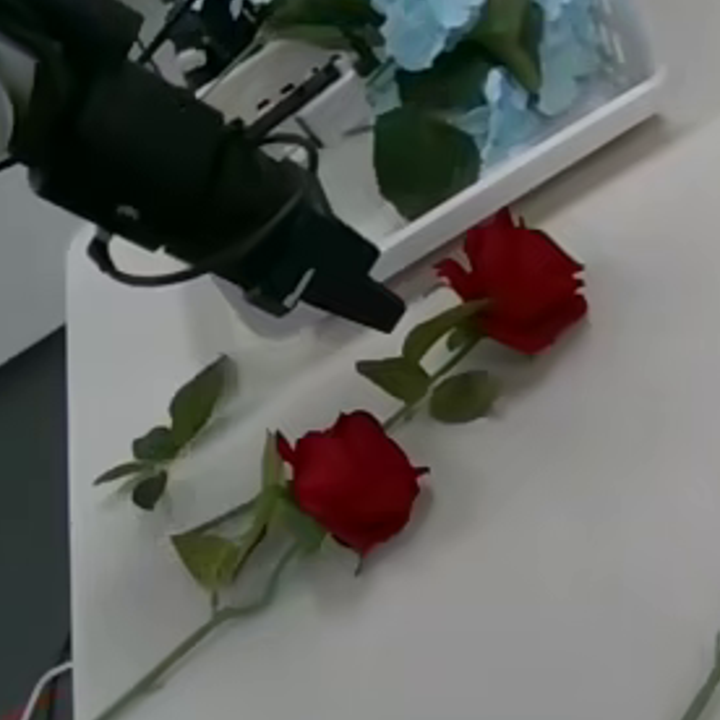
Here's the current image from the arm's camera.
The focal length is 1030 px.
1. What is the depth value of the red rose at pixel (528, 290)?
0.611 meters
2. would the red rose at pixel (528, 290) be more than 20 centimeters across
no
